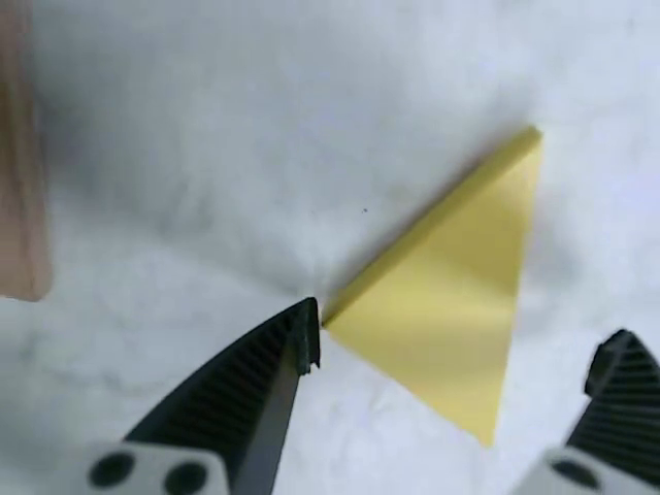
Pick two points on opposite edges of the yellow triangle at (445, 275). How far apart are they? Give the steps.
Physical span ≈ 3.8 cm
Endpoints: (370, 262), (519, 288)
Apparent span = √((519 − 370)² + (288 − 262)²) = 151 px
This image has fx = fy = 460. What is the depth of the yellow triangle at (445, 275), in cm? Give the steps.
Depth = focal length × physical span / apparent span = 460 × 3.8 / 151 = 11.6 cm
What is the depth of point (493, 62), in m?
0.091
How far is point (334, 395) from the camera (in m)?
0.144
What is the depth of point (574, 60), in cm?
9.0
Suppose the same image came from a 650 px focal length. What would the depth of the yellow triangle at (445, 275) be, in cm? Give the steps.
Depth = focal length × physical span / apparent span = 650 × 3.8 / 151 = 16.4 cm
